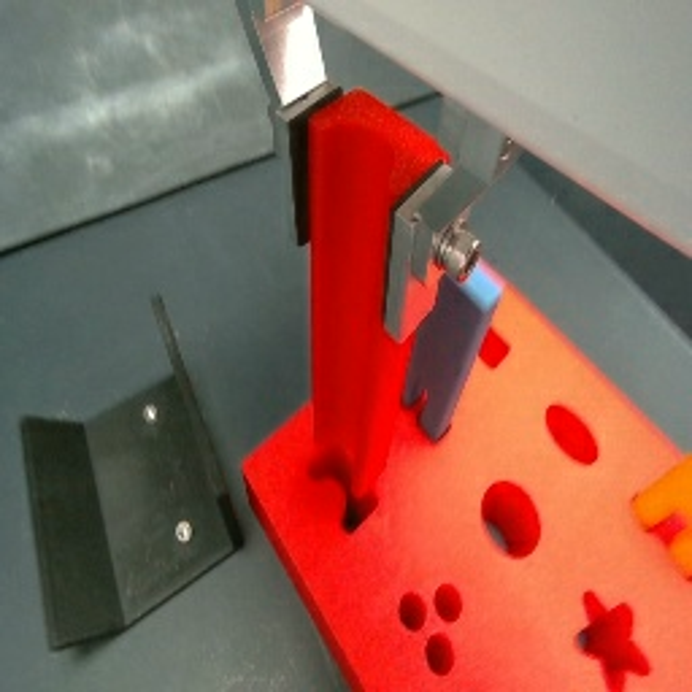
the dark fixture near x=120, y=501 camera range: 29 cm
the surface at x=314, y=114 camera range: 14 cm
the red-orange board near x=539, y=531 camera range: 25 cm
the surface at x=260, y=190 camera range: 45 cm
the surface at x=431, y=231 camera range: 11 cm
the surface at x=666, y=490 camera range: 24 cm
